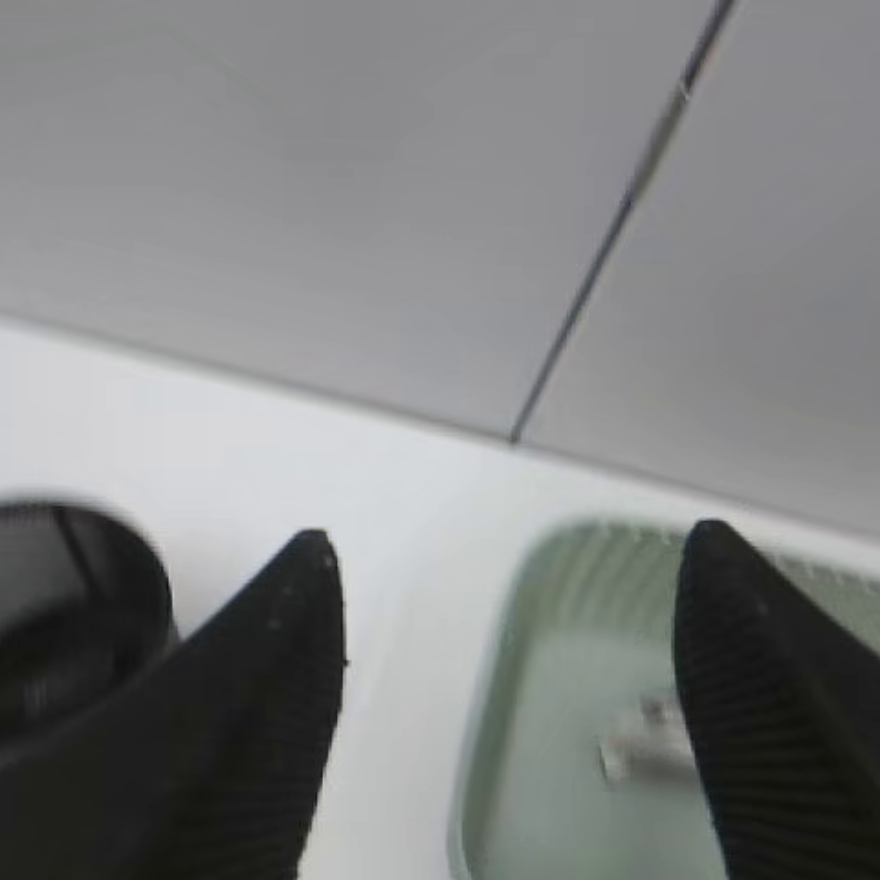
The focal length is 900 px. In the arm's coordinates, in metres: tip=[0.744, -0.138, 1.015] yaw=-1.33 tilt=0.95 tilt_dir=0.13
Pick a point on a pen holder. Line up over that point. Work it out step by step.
Pen holder: pixel (41, 615)
Going straight down, the gripper lands at: (401, 798)
Offset right in the image ~ -0.124 m
Offset up in the image ~ 0.055 m
Image right, in the arm's axes = (cos(yaw), sin(yaw)) = (cos(-1.33), sin(-1.33)) = (0.238, -0.971)
Image up, in the arm's axes = (-sin(yaw), cos(yaw)) = (0.971, 0.238)
Move = offset right * image right + offset up * image up = -0.124 * (0.238, -0.971) + 0.055 * (0.971, 0.238) = (0.024, 0.133) m
Goal = tip + move = (0.744, -0.138) + (0.024, 0.133) = (0.768, -0.005) m
Length of the move = sqrt(0.024**2 + 0.133**2) = 0.135 m
Lined up already (within 0.02 m)? 0.135 >= 0.02, so no
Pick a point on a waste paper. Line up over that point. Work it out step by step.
Waste paper: pixel (649, 743)
Going straight down, the gripper lands at: (401, 798)
Offset right in the image ~ 0.091 m
Offset up in the image ~ 0.019 m
Image right, in the arm's axes = (cos(yaw), sin(yaw)) = (cos(-1.33), sin(-1.33)) = (0.238, -0.971)
Image up, in the arm's axes = (-sin(yaw), cos(yaw)) = (0.971, 0.238)
Move = offset right * image right + offset up * image up = 0.091 * (0.238, -0.971) + 0.019 * (0.971, 0.238) = (0.040, -0.084) m
Goal = tip + move = (0.744, -0.138) + (0.040, -0.084) = (0.784, -0.222) m
Length of the move = sqrt(0.040**2 + (-0.084)**2) = 0.093 m
Lined up already (within 0.02 m)? 0.093 >= 0.02, so no
